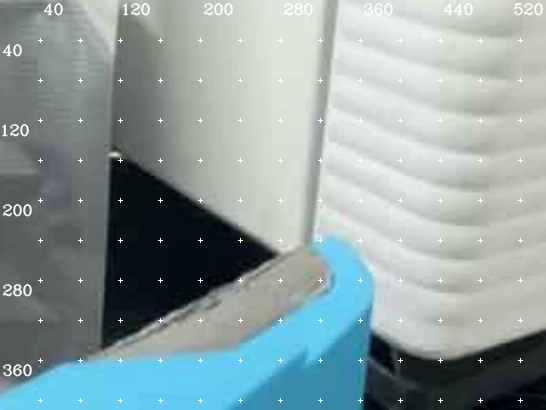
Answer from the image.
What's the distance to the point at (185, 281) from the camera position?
Around 11.6 in.
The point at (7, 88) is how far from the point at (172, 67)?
Around 2.7 in.
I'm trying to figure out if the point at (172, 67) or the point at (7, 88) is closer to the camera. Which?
The point at (7, 88).
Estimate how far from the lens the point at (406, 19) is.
Around 6.8 in.
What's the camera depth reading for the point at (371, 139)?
Around 7.4 in.
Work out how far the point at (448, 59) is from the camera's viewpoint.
Around 6.7 in.
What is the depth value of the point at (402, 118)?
Around 7.1 in.
